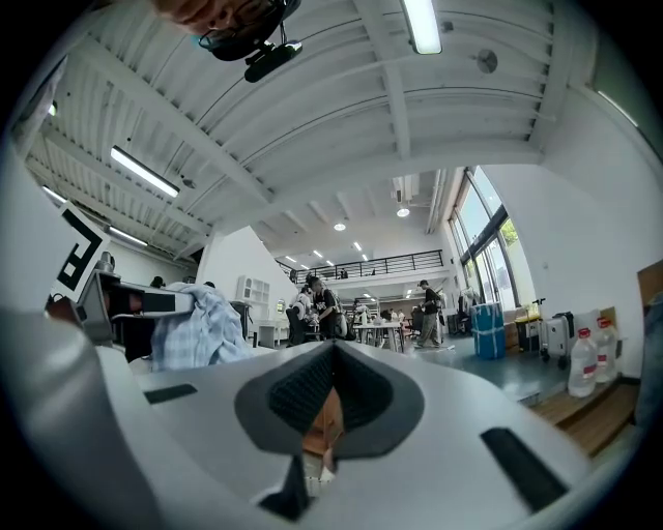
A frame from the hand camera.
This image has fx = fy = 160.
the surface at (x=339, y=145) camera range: 1.54 m
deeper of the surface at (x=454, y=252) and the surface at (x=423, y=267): The surface at (x=423, y=267)
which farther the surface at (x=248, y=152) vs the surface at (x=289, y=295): The surface at (x=289, y=295)
